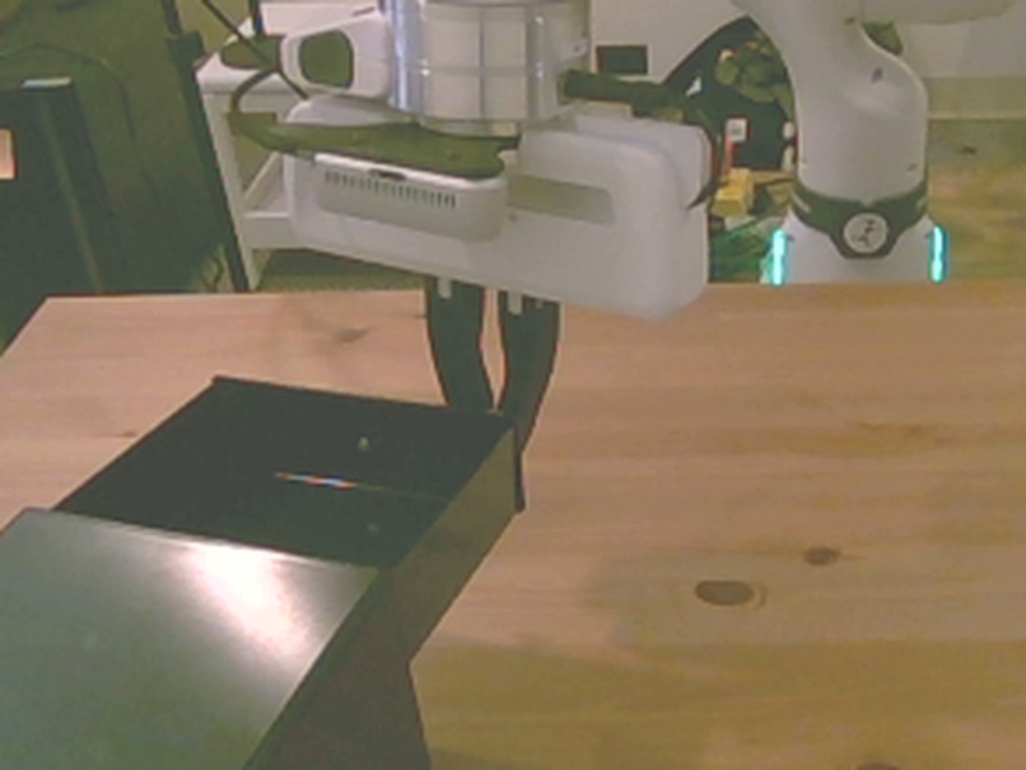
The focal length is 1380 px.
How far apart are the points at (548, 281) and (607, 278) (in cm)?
2.9
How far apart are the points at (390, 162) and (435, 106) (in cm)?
6.3
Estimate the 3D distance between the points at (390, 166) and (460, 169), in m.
0.036
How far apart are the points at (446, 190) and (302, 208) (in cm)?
8.0
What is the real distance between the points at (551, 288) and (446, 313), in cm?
6.4
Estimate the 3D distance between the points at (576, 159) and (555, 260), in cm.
4.5
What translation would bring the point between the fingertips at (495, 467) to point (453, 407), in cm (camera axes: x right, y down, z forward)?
-1.7, -2.8, -1.6
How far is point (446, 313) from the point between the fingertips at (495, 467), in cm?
8.1
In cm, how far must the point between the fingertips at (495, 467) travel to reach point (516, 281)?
10.7
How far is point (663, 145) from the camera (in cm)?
53.8
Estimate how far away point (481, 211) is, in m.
0.578
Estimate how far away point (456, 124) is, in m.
0.551
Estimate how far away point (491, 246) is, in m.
0.581
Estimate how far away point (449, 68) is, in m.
0.529
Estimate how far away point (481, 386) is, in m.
0.644
